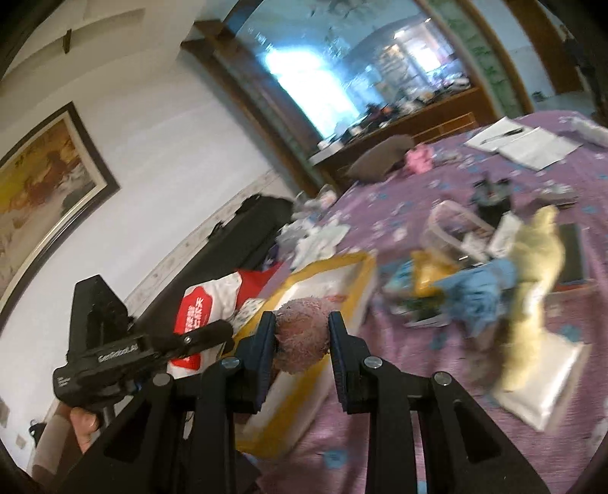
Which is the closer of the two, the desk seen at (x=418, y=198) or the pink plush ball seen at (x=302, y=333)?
The closer one is the pink plush ball.
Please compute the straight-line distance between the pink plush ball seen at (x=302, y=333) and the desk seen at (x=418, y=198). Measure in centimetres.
Best guess: 40.3 centimetres.
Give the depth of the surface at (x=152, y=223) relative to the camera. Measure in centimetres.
Estimated at 122.6 centimetres.
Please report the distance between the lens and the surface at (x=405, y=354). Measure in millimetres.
Roughly 194 millimetres from the viewpoint.
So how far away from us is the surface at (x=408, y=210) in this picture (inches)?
Close to 15.6 inches.
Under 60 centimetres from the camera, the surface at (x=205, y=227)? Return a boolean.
false
